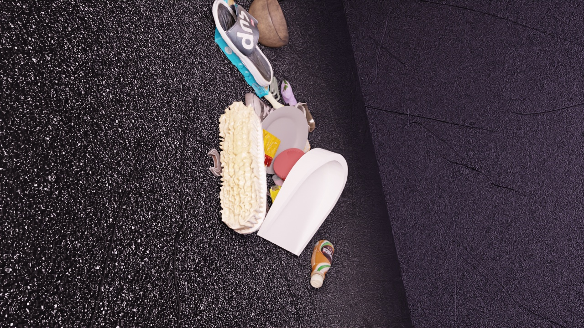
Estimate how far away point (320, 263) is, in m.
1.16
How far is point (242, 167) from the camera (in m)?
0.79
